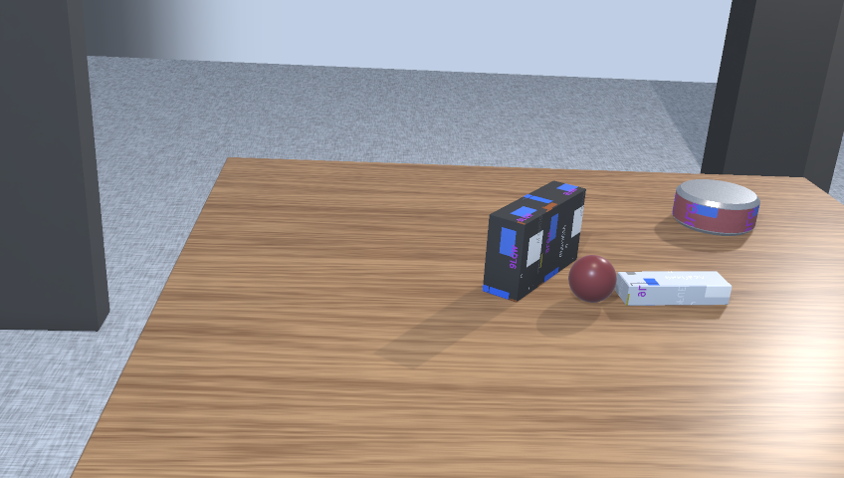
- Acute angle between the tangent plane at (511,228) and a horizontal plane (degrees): 90
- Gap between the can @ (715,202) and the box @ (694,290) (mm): 137
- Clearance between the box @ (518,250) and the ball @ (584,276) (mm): 25
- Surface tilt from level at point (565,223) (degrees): 90
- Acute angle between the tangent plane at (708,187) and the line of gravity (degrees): 90
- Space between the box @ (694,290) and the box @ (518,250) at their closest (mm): 54
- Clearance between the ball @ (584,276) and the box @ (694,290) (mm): 8
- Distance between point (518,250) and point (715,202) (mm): 282
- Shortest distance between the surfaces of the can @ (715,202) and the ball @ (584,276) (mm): 201
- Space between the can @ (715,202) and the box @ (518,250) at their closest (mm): 161
